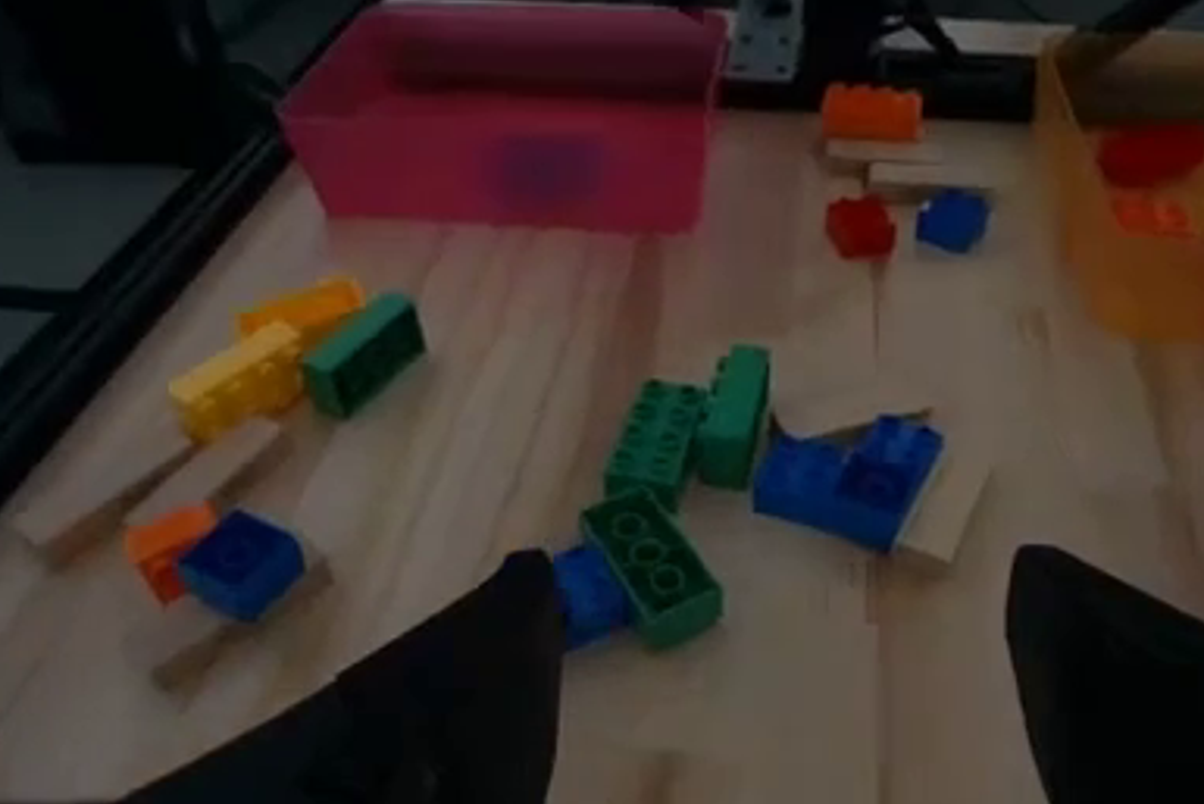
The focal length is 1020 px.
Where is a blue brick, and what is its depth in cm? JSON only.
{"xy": [589, 586], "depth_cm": 39.1}
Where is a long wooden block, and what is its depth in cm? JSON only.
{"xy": [226, 461], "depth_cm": 44.9}
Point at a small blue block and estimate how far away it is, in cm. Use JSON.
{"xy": [242, 567], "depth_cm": 37.9}
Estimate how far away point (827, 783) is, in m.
0.355
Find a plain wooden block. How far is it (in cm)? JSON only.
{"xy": [67, 517], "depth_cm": 42.5}
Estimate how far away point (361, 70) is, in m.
0.683
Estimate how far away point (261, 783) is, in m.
0.060
